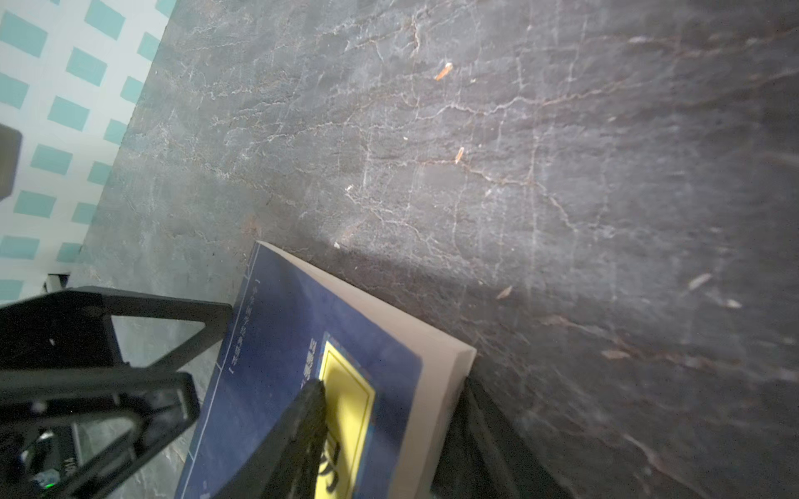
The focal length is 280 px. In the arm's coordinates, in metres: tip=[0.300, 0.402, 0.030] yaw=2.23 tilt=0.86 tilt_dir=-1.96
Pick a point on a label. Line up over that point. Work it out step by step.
Label: at (345, 380)
Going straight down, the gripper lands at: (389, 398)
Error right in the image ≈ -0.011 m
Error up in the image ≈ 0.006 m
Image right, in the arm's axes = (cos(yaw), sin(yaw)) = (cos(2.23), sin(2.23)) = (-0.612, 0.790)
Image up, in the arm's axes = (-sin(yaw), cos(yaw)) = (-0.790, -0.612)
Move = error right × image right + error up × image up = -0.011 × (-0.612, 0.790) + 0.006 × (-0.790, -0.612) = (0.002, -0.012) m
Goal = tip + move = (0.300, 0.402) + (0.002, -0.012) = (0.302, 0.390) m
Distance to move = √(0.002² + (-0.012)²) = 0.012 m
Lined up before moving (within 0.02 m)? 0.012 < 0.02, so yes
